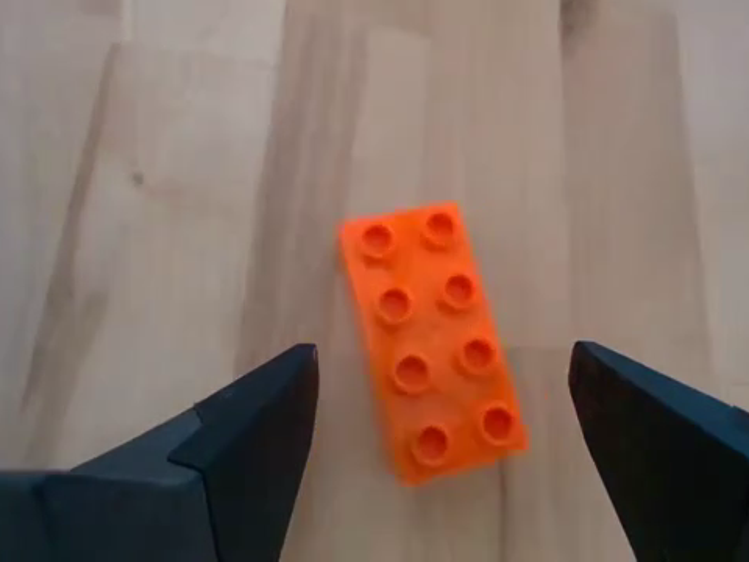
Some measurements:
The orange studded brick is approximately 1.2 inches in width.
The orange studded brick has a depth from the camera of 4.5 inches.
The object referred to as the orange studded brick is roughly 2.4 inches long.
